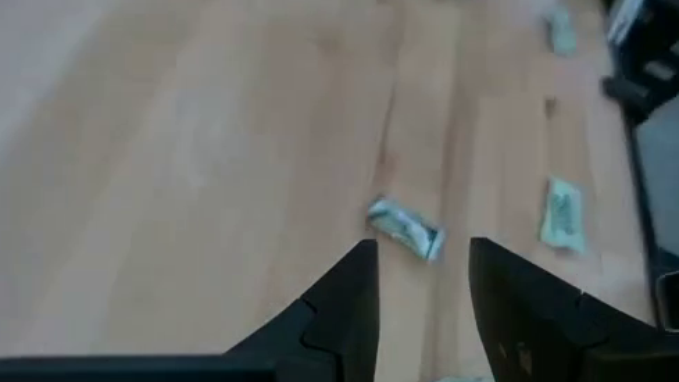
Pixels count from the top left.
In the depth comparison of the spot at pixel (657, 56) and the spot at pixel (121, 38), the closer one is the spot at pixel (121, 38).
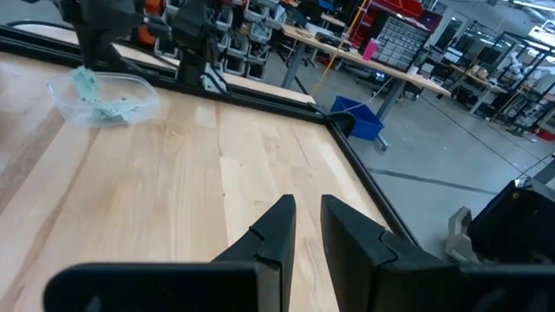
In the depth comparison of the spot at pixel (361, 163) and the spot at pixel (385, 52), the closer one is the spot at pixel (361, 163).
